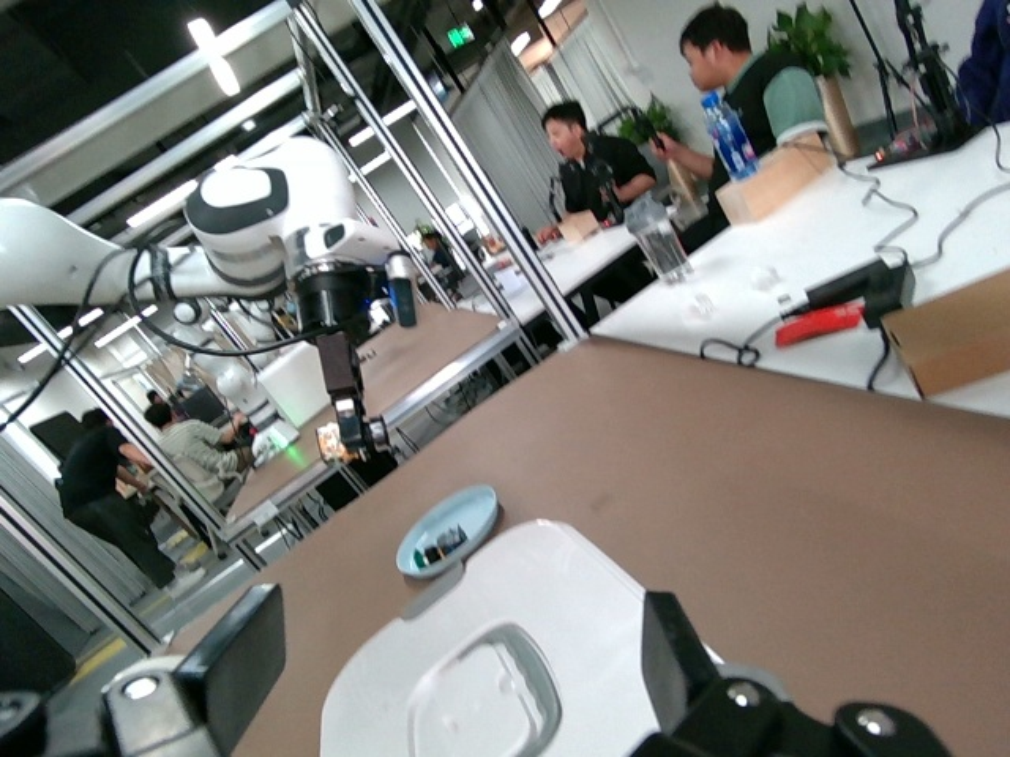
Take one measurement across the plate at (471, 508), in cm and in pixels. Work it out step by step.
Physical size: about 17.8 cm
Edge pixels: (403, 571), (494, 493)
Apparent size = sqrt((494 - 403)^2 + (571 - 493)^2) = 120 px
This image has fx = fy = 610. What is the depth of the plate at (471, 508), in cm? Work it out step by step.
Distance = focal length * physical size / apparent size = 610 * 17.8 / 120 = 90.5 cm
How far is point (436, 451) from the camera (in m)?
1.352
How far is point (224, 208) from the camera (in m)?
0.582
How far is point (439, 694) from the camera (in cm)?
38.6
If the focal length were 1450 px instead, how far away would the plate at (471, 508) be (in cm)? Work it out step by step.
Distance = focal length * physical size / apparent size = 1450 * 17.8 / 120 = 215.1 cm
